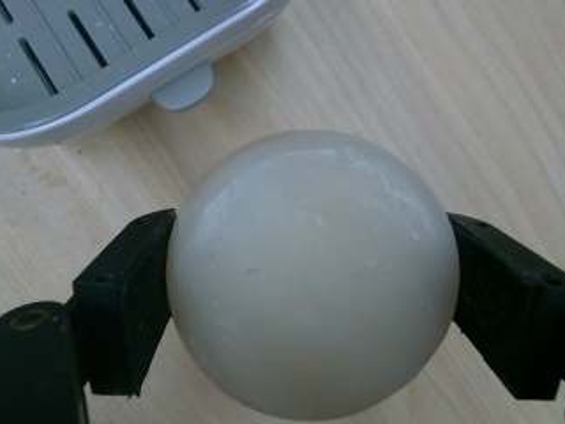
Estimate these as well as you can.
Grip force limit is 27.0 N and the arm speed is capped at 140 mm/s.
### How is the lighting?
The lighting is soft and a little dim.

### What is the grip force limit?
The grip force limit is 27.0 N.

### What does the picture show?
A gripper's two black jaws are around a pale, round object above a light wood surface, with part of a grey slotted container at the upper left.

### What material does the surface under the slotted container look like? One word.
Wood

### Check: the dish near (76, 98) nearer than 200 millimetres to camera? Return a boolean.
true

